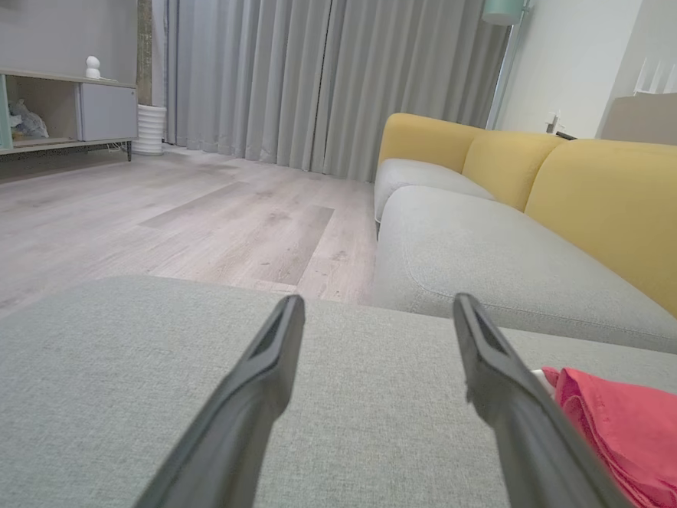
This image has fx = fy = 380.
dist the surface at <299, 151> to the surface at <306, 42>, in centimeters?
91.4

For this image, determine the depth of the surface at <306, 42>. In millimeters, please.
3355

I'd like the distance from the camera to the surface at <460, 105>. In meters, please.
3.393

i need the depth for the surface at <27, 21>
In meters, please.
2.136

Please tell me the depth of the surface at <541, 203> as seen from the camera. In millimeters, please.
1428

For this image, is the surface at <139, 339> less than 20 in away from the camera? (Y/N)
Y

